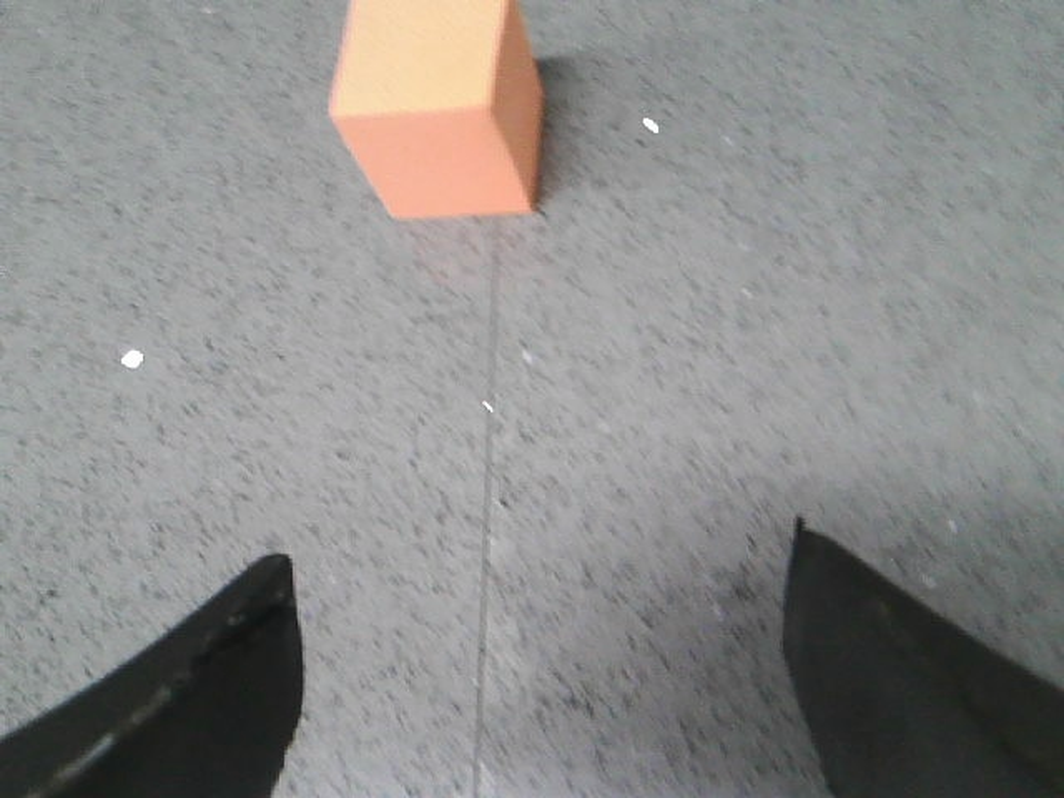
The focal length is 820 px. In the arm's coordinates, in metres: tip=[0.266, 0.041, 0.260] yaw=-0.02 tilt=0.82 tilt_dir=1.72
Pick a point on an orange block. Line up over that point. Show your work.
Orange block: at (438, 90)
Where the gripper would land: (640, 695)
Error right in the image ≈ -0.049 m
Error up in the image ≈ 0.191 m
Image right, in the arm's axes = (cos(yaw), sin(yaw)) = (cos(-0.02), sin(-0.02)) = (1.000, -0.020)
Image up, in the arm's axes = (-sin(yaw), cos(yaw)) = (0.020, 1.000)
Move = error right * image right + error up * image up = -0.049 * (1.000, -0.020) + 0.191 * (0.020, 1.000) = (-0.045, 0.192) m
Target = tip + move = (0.266, 0.041) + (-0.045, 0.192) = (0.221, 0.233) m
Length of the move = sqrt((-0.045)^2 + 0.192^2) = 0.197 m
Lined up before moving (within 0.02 m)? 0.197 >= 0.02, so no
